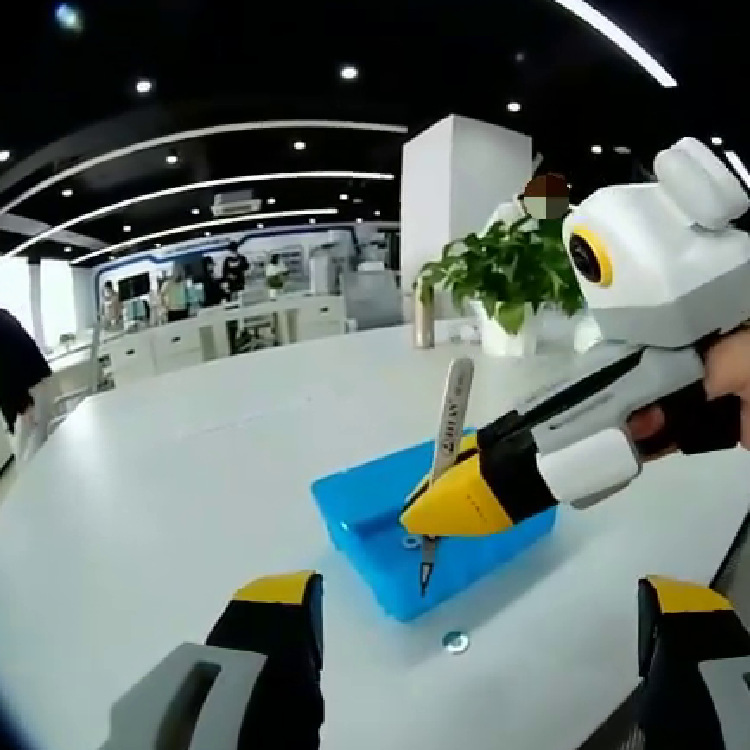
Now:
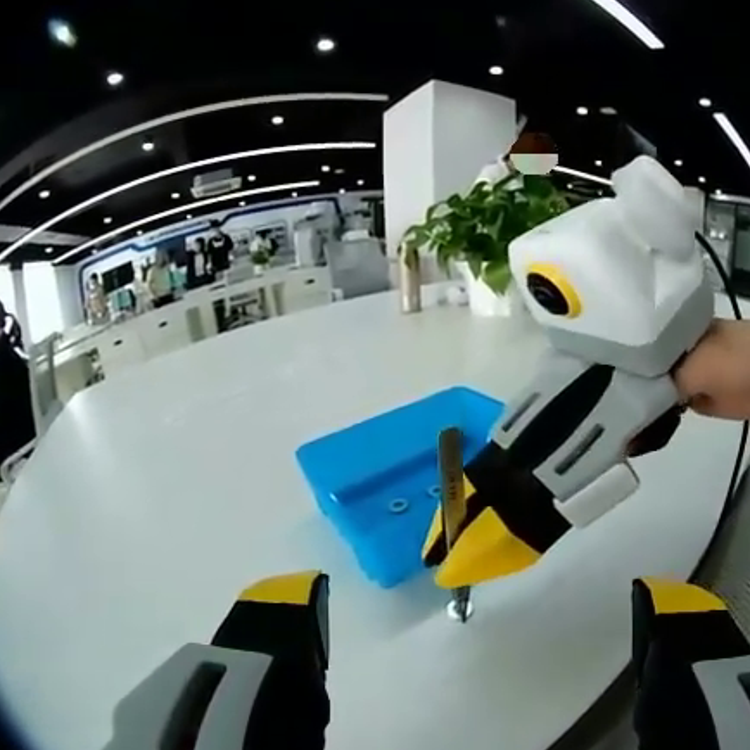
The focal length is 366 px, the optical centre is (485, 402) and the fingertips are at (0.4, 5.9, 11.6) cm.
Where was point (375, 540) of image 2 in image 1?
[390, 575]
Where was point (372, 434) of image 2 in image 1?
[385, 471]
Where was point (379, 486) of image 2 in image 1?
[392, 522]
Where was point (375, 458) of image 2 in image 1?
[389, 495]
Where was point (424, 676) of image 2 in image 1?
[434, 705]
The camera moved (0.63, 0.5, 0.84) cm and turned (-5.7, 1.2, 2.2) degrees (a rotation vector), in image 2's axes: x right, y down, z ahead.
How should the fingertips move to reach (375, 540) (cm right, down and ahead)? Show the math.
Match in image 1: (390, 575)
Lens distortion: noticeable, but triangulation still works here
Corrected for the turn = (390, 575) rotated by (5.7, -1.2, -2.2) degrees = (392, 537)
Disparity in x = 392 - 375 = 17 px
Pixels from centre = 392 - 485 = -93 px
Depth = (focal length * move right - pixels from centre * move ahead) / disparity = (366 * 0.63 - (-93) * 0.84) / 17 = (230.58 - (-78.12)) / 17 = 308.7 / 17 = 18.2 cm
Right of the camera ~ -5.9 cm
Down from the camera ~ 7.4 cm
Offset = (right, down, depth) - fingertips = (-5.9, 7.4, 18.2) - (0.4, 5.9, 11.6) = (-6.3, 1.5, 6.6) cm
Between the fingers? no
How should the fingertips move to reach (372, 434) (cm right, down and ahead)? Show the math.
Match in image 1: (385, 471)
Lens distortion: too large to triangulate
Estimated depth ~ 28.7 cm
Right of the camera ~ -9.2 cm
Down from the camera ~ 2.6 cm
Offset = (right, down, depth) - fingertips = (-9.2, 2.6, 28.7) - (0.4, 5.9, 11.6) = (-9.6, -3.3, 17.1) cm
Between the fingers? no
